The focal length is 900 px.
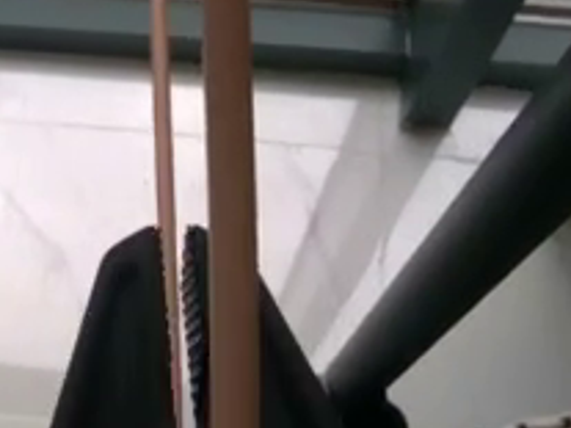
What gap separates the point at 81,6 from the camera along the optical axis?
46.47 inches

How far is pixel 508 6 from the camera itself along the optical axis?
105.2 cm

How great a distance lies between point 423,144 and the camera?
1244mm

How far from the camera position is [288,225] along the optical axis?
1.174m

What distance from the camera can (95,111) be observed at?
118.8cm

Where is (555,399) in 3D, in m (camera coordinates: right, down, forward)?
(0.312, 0.221, 1.134)

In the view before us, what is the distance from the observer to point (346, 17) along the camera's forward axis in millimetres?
1232

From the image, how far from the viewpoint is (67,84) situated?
1.197 m

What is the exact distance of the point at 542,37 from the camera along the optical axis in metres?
1.255

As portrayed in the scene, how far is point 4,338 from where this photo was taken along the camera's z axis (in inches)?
41.69
